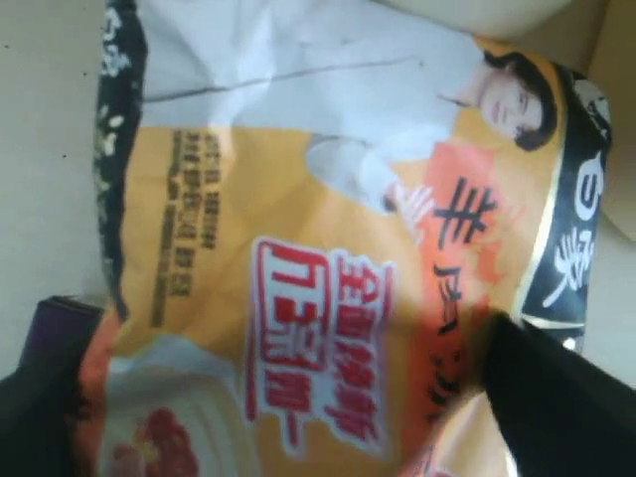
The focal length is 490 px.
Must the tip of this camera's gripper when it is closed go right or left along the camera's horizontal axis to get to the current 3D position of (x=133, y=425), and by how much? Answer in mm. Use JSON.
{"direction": "left", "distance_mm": 29}

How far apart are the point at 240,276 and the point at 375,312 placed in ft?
0.08

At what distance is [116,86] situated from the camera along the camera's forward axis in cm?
7.5

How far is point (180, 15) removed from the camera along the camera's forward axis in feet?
0.24

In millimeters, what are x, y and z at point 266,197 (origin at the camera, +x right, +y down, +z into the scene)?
(-8, -3, 78)

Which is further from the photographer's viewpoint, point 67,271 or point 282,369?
point 67,271

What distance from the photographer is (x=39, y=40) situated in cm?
16.3

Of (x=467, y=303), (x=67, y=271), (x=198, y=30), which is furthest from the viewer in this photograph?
(x=67, y=271)

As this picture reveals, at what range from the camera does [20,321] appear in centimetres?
15.2

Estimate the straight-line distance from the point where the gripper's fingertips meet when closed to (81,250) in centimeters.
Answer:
8.5

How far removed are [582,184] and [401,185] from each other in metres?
0.05

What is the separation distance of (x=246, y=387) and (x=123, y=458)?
24 mm

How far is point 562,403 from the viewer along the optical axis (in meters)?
0.09

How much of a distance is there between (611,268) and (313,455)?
0.14 m

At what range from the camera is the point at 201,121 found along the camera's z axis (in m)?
0.07

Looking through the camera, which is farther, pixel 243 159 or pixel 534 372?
pixel 534 372

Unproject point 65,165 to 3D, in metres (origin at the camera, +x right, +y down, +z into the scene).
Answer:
(-0.081, -0.017, 0.159)

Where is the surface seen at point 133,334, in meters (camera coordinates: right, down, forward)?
(-0.028, 0.018, 0.076)

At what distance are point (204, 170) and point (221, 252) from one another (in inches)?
0.51

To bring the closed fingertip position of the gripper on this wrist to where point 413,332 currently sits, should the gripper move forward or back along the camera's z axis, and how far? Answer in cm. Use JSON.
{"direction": "back", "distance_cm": 3.3}

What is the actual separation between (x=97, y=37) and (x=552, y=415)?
16.9 cm

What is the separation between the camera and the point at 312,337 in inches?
3.20

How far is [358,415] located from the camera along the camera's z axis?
86mm

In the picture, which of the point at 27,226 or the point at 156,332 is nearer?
the point at 156,332

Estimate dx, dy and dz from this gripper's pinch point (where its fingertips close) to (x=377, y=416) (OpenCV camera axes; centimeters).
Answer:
(1.1, 0.3, -3.4)

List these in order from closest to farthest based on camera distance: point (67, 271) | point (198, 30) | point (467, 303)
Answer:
point (198, 30) < point (467, 303) < point (67, 271)

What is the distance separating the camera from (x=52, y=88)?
16.2cm
